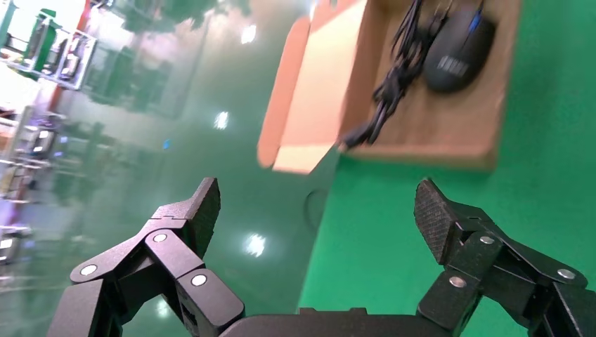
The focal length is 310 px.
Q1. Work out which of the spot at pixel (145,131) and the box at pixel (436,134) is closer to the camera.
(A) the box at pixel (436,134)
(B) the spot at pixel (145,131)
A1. (A) the box at pixel (436,134)

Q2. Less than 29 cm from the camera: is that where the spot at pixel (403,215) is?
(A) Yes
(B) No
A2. (B) No

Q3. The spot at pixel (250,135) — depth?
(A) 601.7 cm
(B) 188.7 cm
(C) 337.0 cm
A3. (B) 188.7 cm

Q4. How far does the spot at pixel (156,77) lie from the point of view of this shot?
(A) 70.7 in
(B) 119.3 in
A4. (B) 119.3 in

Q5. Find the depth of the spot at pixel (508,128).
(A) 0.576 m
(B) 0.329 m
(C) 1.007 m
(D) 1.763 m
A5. (B) 0.329 m

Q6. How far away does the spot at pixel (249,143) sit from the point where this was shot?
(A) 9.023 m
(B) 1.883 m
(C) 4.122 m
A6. (B) 1.883 m

